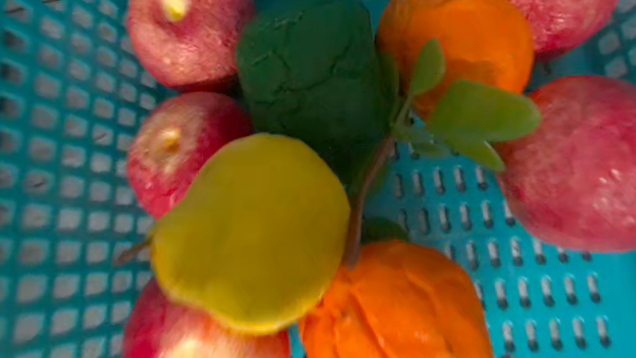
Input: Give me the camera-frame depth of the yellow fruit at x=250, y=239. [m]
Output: I'd say 0.128 m.
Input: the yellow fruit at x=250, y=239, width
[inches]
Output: 1.9 in
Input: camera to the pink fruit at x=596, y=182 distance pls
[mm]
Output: About 147 mm.
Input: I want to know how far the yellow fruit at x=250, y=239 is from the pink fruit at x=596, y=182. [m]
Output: Somewhere around 0.110 m.
